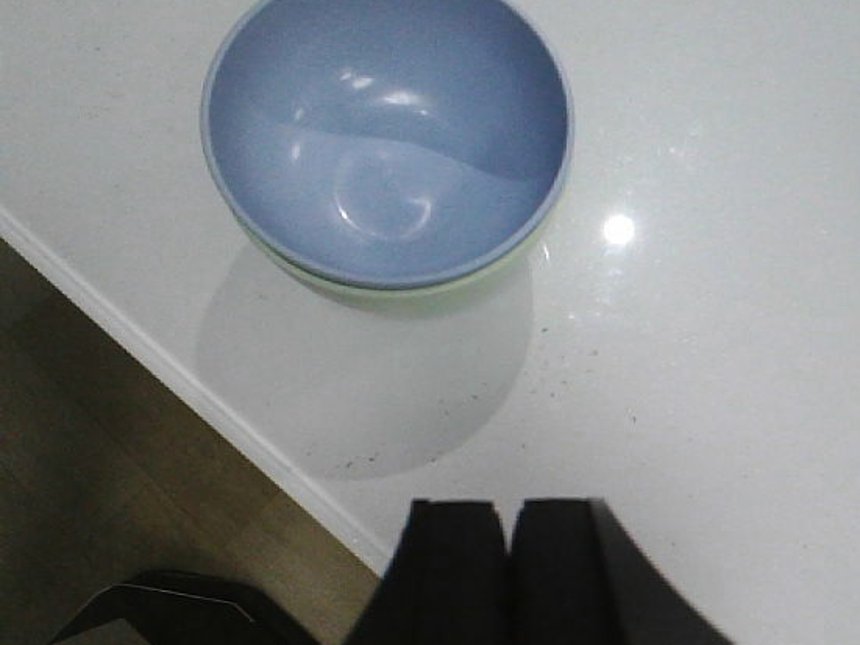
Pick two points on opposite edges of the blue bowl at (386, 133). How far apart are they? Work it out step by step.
True size: about 13.2 cm
Edge pixels: (203, 142), (570, 142)
Size in pixels = 570 - 203 = 367 px
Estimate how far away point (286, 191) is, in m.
0.32
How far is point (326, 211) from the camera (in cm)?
32.9
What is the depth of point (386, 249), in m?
0.33
